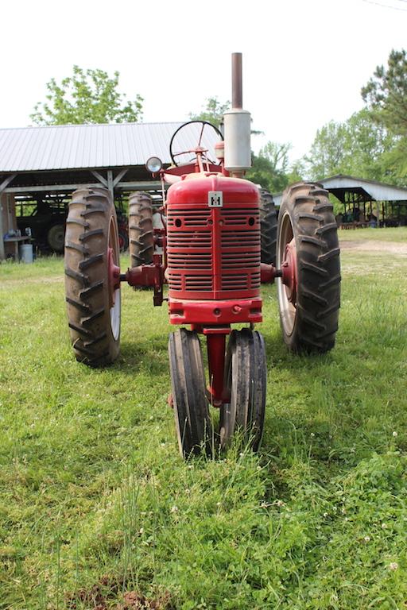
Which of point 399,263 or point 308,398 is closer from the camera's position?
point 308,398

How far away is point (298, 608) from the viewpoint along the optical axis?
2207mm

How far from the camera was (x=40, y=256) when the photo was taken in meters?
19.0

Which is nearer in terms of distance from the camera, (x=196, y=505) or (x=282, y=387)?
(x=196, y=505)

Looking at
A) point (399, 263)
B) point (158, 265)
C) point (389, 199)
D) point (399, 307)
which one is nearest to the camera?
point (158, 265)

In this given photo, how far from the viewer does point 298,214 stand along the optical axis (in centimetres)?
480

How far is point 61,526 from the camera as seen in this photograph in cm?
271

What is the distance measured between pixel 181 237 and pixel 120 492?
1.49 m

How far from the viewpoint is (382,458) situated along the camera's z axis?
3.25 m

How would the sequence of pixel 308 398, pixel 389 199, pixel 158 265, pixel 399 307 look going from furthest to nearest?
pixel 389 199, pixel 399 307, pixel 158 265, pixel 308 398

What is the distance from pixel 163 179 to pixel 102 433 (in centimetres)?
280

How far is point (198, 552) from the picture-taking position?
96.0 inches

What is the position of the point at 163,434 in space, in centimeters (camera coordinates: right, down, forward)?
(-25, 82, 364)

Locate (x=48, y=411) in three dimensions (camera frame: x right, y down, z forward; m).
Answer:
(-1.09, 0.75, 4.09)

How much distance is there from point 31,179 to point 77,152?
2.44m

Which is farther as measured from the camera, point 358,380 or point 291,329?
point 291,329

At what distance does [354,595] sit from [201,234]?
2.02 meters

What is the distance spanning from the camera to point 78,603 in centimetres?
222

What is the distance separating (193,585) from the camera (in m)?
2.28

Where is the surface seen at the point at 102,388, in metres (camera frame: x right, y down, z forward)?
(-0.78, 0.65, 4.52)

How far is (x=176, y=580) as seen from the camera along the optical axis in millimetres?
2303

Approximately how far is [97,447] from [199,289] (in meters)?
1.14

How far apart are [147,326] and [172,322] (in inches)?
124
